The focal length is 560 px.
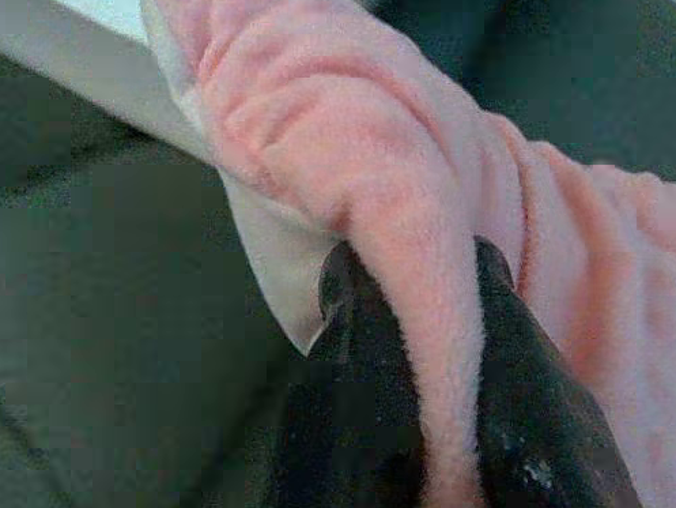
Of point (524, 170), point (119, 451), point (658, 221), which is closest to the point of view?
point (524, 170)

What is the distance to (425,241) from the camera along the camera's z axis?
0.067 metres

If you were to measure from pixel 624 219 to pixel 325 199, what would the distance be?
85 mm

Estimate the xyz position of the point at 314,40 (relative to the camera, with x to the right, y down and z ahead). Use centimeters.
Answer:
(-0.4, -4.1, 10.5)

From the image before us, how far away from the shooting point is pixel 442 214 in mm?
70

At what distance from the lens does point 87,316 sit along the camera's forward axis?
379mm

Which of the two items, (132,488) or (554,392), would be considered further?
(132,488)

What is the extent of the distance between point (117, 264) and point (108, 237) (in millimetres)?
24

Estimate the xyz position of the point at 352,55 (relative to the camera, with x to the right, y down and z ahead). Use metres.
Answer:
(0.003, -0.036, 0.099)

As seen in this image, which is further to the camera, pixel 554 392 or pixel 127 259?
pixel 127 259

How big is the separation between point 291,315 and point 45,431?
29.7cm

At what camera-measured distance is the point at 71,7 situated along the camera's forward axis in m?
0.387

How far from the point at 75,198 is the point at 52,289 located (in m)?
0.084

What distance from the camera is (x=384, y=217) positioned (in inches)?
2.83

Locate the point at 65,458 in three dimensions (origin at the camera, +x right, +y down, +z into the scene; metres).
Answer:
(-0.165, 0.124, 0.353)

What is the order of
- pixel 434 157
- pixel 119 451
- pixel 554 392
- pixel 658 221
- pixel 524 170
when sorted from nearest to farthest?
pixel 554 392, pixel 434 157, pixel 524 170, pixel 658 221, pixel 119 451

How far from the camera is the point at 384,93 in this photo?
9.1 centimetres

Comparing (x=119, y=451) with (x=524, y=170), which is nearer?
(x=524, y=170)

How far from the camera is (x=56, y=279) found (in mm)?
381

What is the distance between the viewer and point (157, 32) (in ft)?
0.423

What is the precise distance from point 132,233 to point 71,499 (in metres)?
0.183

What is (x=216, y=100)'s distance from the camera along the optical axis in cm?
10.9
